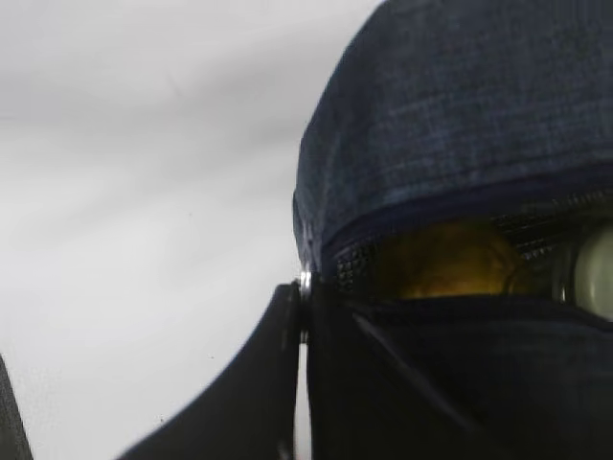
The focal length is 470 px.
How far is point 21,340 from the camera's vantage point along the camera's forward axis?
26.2cm

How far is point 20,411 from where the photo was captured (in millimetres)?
242

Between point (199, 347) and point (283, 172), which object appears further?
point (283, 172)

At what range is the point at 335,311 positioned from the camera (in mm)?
98

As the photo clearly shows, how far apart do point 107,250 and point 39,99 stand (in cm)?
15.2

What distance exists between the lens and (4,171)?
12.77 inches

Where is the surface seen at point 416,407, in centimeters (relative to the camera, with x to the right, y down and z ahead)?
(1.5, 2.8, 6.8)

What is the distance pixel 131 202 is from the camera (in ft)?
1.02

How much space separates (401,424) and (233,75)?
345 mm

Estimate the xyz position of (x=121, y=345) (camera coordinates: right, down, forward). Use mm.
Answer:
(-103, 73, 261)

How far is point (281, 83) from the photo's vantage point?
0.37 metres

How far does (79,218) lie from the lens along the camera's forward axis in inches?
11.98

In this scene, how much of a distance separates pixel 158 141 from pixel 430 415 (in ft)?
1.01

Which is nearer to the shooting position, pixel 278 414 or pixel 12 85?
pixel 278 414

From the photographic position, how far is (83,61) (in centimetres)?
38.1

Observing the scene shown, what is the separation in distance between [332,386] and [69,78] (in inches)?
14.91

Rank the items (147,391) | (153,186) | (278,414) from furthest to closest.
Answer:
(153,186) → (147,391) → (278,414)
